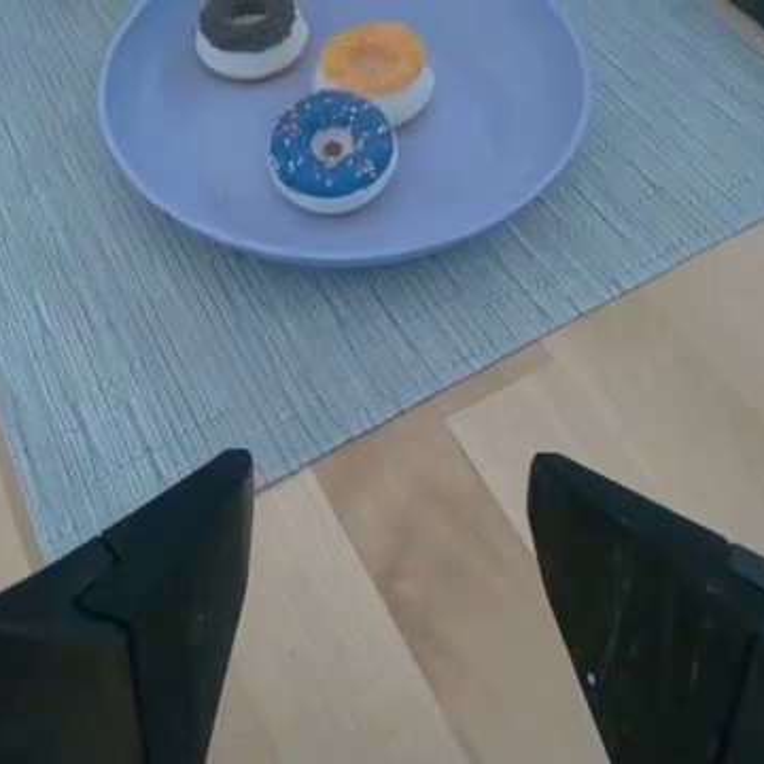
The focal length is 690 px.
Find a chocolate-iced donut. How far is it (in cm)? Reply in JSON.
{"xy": [264, 41], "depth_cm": 29.8}
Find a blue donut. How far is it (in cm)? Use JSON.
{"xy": [330, 155], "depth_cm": 26.2}
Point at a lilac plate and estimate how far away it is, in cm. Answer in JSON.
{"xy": [491, 139], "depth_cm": 28.8}
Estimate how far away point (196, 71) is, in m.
0.308
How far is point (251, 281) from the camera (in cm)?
26.4
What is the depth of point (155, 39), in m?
0.305
